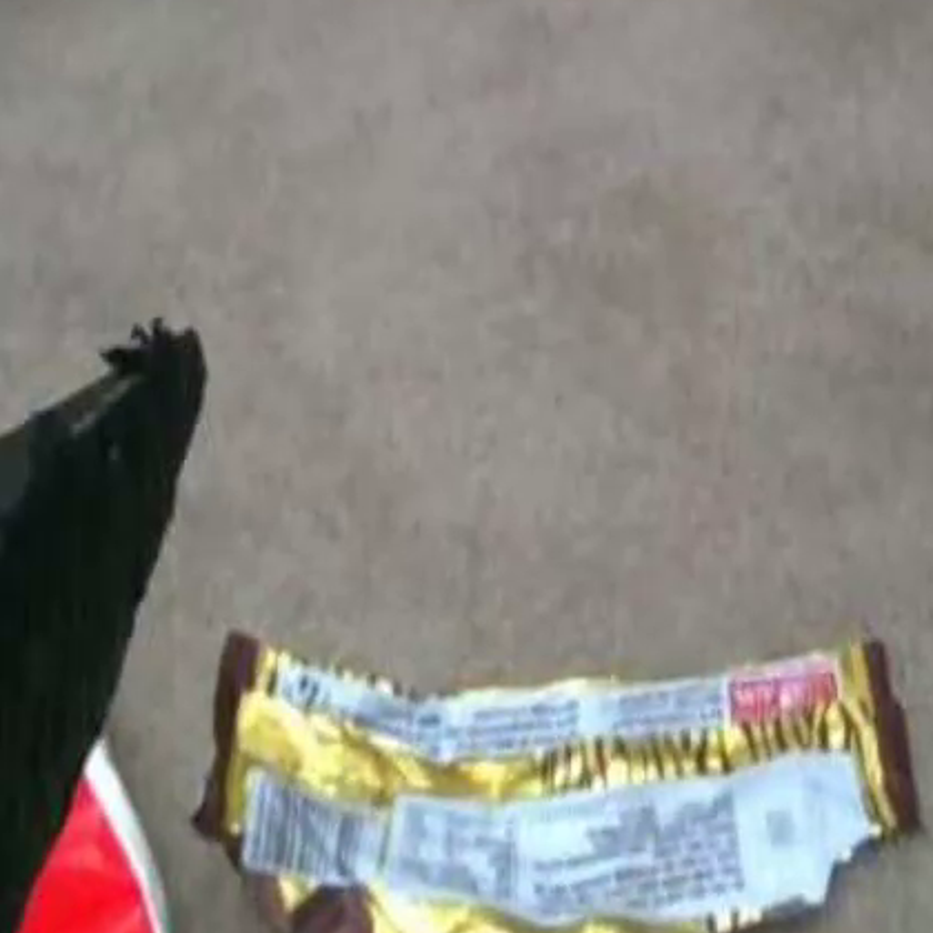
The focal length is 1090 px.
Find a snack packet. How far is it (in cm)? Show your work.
Location: (592, 818)
Edge pixels: (205, 798), (916, 804)
Apparent size = sqrt((916 - 205)^2 + (804 - 798)^2) = 711 px
Actual size ≈ 20.4 cm
Depth = focal length * actual size / apparent size = 1090 * 20.4 / 711 = 31.3 cm
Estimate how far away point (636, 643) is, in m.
0.37
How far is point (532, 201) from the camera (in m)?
0.55
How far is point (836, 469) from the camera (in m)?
0.41
